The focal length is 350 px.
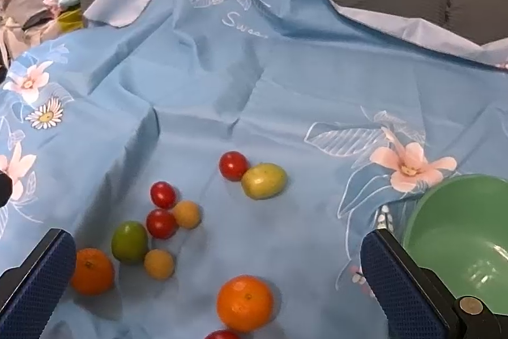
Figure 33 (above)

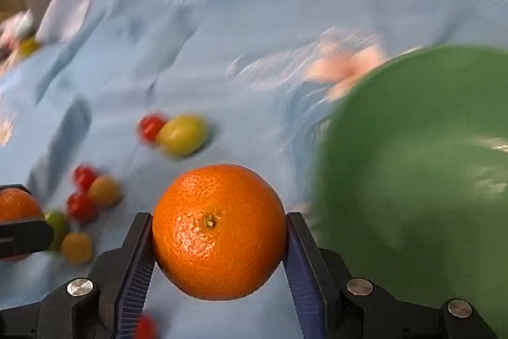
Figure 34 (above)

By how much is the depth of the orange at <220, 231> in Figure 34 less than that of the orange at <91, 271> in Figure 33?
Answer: 159 mm
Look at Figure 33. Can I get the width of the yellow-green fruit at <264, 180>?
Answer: 46 mm
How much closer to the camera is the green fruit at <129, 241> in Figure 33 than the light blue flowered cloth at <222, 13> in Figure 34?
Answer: 203 mm
